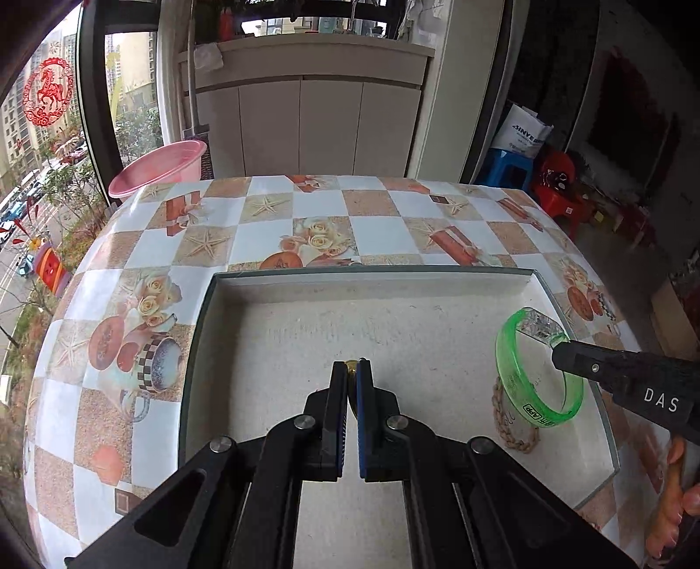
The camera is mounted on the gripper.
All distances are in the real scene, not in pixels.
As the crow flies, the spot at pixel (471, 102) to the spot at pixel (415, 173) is 19.8 inches.
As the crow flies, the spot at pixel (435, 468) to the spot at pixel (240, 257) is 9.5 inches.
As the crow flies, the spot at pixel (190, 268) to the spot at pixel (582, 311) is 17.4 inches.
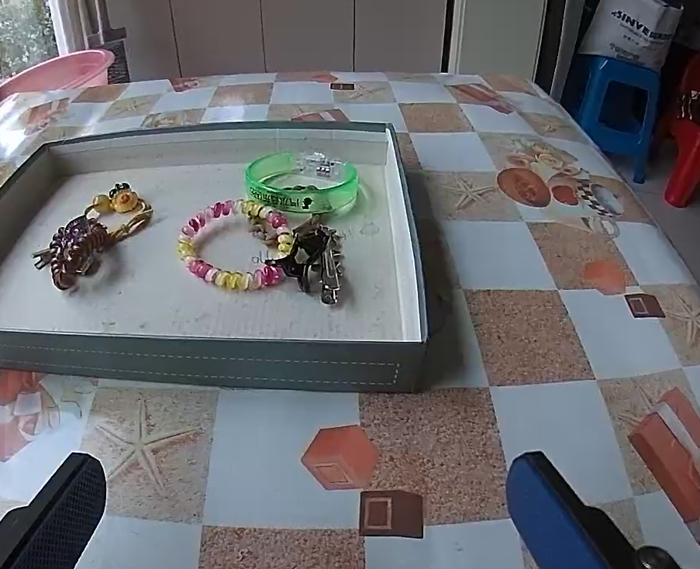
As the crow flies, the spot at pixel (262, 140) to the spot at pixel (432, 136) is 6.0 inches.
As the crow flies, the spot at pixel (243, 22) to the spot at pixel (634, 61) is 50.9 inches.
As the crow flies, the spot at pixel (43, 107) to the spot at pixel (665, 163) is 84.5 inches.
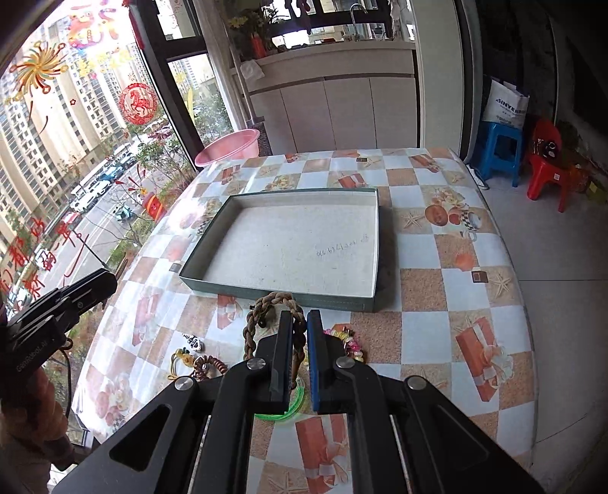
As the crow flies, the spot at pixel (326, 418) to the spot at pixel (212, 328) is 7.7 inches.
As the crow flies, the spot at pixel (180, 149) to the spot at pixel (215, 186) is 34.6 inches.
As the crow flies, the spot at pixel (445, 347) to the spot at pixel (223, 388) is 10.1 inches.
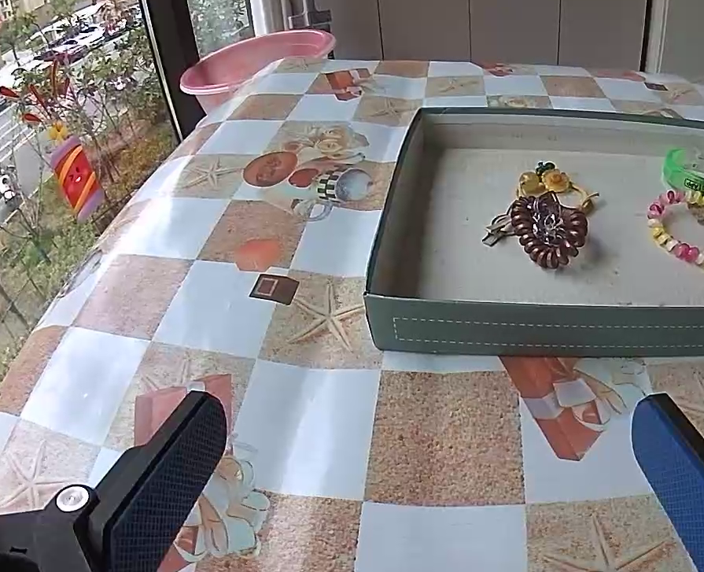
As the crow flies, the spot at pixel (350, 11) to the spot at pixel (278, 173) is 50.4 inches.
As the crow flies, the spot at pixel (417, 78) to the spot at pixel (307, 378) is 15.9 inches.
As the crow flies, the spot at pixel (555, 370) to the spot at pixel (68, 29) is 41.7 inches.
